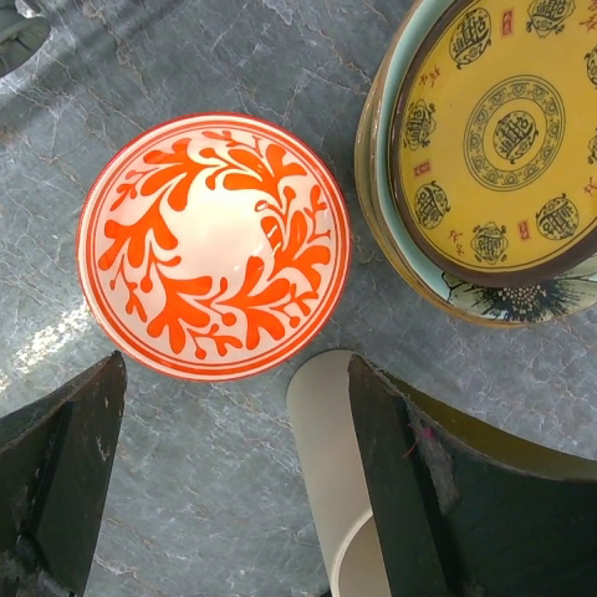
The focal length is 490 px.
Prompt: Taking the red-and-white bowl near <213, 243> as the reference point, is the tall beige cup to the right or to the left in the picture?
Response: right

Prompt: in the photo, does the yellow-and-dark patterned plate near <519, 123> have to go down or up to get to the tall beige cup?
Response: down

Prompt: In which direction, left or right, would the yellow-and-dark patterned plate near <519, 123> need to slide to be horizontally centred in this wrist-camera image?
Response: left

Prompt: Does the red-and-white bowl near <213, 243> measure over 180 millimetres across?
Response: No

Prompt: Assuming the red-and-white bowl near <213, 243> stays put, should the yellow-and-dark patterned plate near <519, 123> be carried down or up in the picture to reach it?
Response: down

